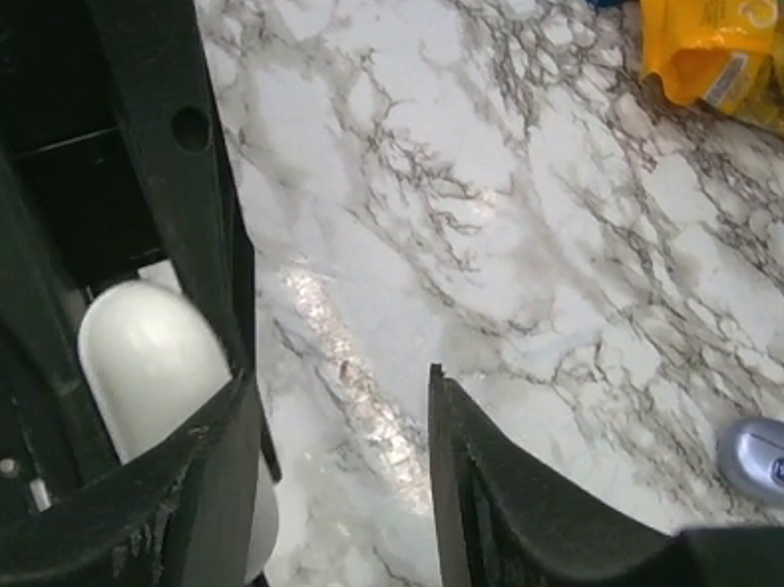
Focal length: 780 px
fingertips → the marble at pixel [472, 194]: 40.5 cm
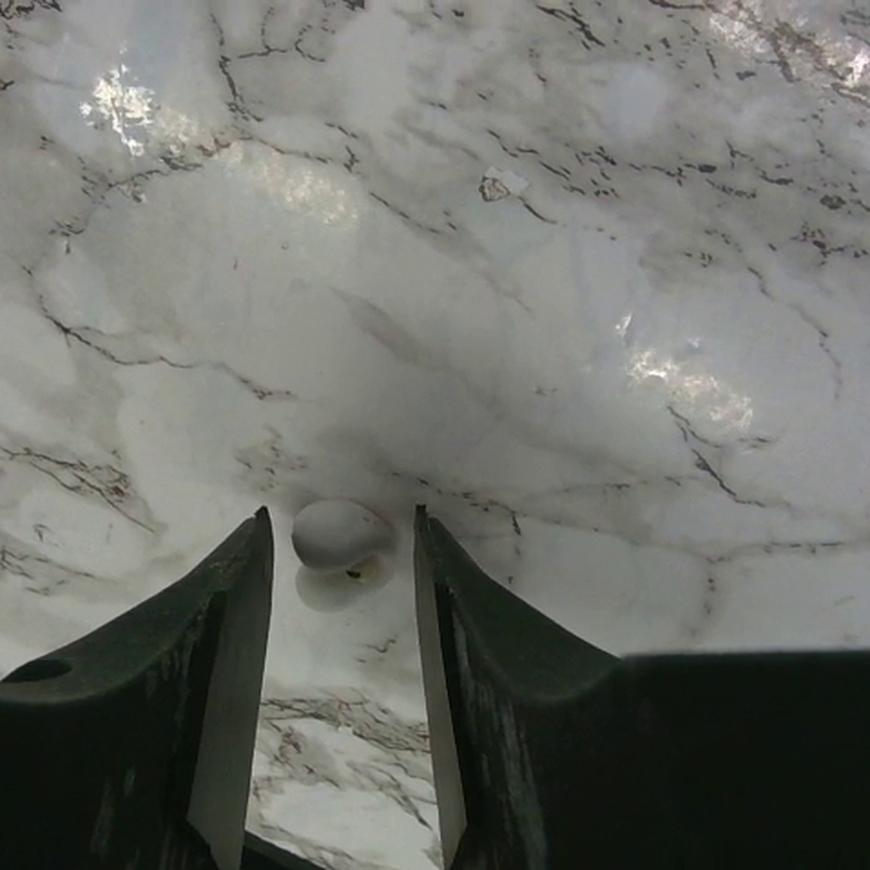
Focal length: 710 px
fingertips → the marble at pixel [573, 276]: 6.8 cm
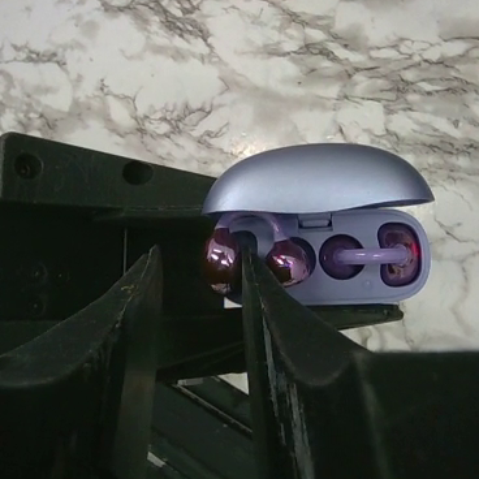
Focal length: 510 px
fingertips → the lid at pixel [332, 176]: 4.7 cm
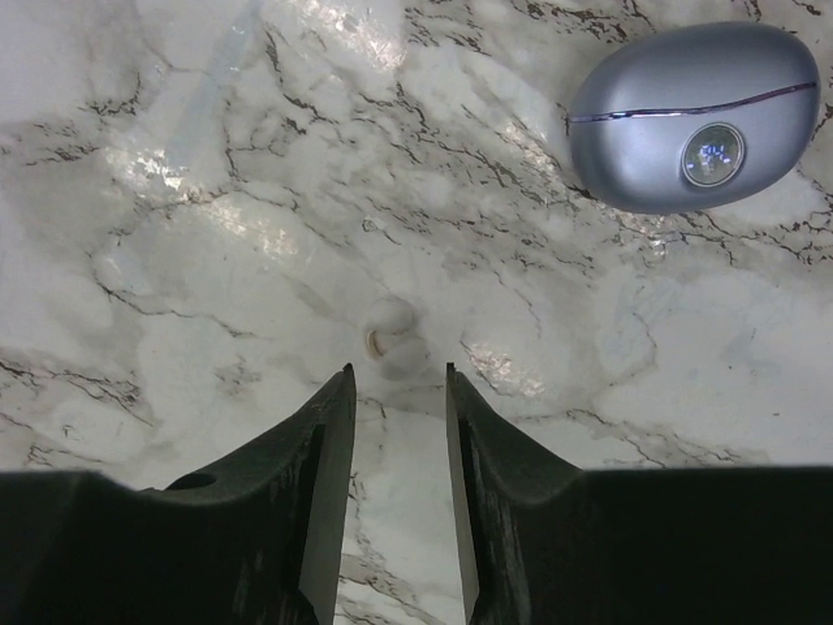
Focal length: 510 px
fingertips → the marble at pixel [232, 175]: 8.3 cm
